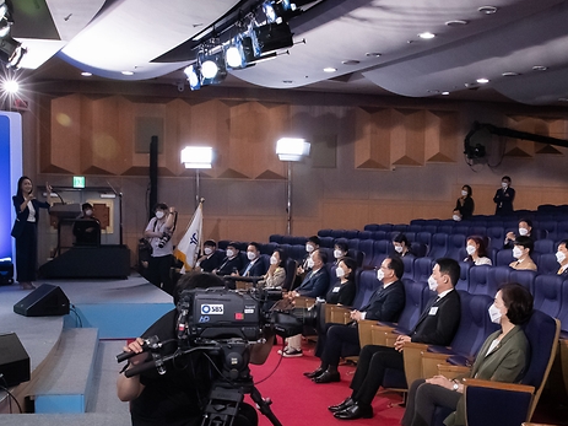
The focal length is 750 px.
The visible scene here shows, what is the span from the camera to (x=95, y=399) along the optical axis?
5.01 m

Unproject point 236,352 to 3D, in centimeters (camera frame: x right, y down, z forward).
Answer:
(-17, 50, 267)

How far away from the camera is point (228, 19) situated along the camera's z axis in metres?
10.00

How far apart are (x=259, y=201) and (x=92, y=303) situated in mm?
7850

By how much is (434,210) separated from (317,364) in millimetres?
9716

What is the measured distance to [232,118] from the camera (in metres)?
15.3

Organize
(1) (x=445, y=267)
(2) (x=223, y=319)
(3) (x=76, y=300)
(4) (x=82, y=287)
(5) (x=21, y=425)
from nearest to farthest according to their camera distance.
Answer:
(2) (x=223, y=319) → (5) (x=21, y=425) → (1) (x=445, y=267) → (3) (x=76, y=300) → (4) (x=82, y=287)

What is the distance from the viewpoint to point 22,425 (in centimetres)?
329

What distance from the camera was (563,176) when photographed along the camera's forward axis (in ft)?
55.6

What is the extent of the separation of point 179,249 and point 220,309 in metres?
10.2

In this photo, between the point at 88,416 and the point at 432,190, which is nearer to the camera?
the point at 88,416

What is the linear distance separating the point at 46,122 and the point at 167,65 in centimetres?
340

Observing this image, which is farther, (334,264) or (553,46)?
(553,46)

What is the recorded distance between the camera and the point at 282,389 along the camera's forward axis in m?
5.93

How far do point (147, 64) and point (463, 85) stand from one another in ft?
18.0

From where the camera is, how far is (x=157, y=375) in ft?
9.46

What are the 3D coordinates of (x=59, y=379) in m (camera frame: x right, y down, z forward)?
(-1.44, 1.08, 4.88)

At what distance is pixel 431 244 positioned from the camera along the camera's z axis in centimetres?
1067

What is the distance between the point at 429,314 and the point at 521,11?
16.9ft

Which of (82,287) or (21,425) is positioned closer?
(21,425)

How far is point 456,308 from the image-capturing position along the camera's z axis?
4.94 m

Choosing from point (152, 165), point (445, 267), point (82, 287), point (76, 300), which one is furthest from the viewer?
point (152, 165)

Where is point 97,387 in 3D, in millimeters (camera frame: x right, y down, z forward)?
(-1326, 1250, 5390)
